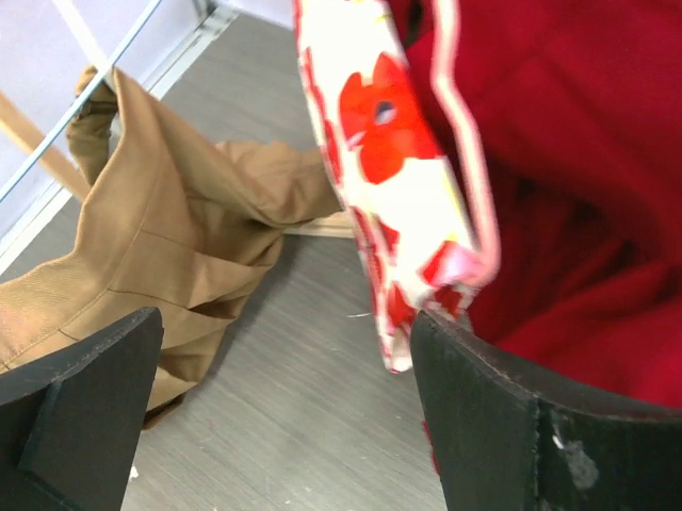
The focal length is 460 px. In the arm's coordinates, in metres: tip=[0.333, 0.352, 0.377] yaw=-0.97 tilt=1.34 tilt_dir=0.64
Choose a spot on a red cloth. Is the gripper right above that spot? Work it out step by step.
Red cloth: at (603, 84)
Spot straight below the gripper: (342, 434)
Gap right in the image ≈ 0.121 m
Gap up in the image ≈ 0.082 m
Image right, in the arm's axes = (cos(yaw), sin(yaw)) = (cos(-0.97), sin(-0.97)) = (0.565, -0.825)
Image up, in the arm's axes = (-sin(yaw), cos(yaw)) = (0.825, 0.565)
Move = gap right · image right + gap up · image up = 0.121 · (0.565, -0.825) + 0.082 · (0.825, 0.565) = (0.136, -0.053) m
Goal = tip + move = (0.333, 0.352) + (0.136, -0.053) = (0.469, 0.299) m
Length of the move = √(0.136² + (-0.053)²) = 0.146 m
Lined up (within 0.02 m)? 0.146 ≥ 0.02, so no
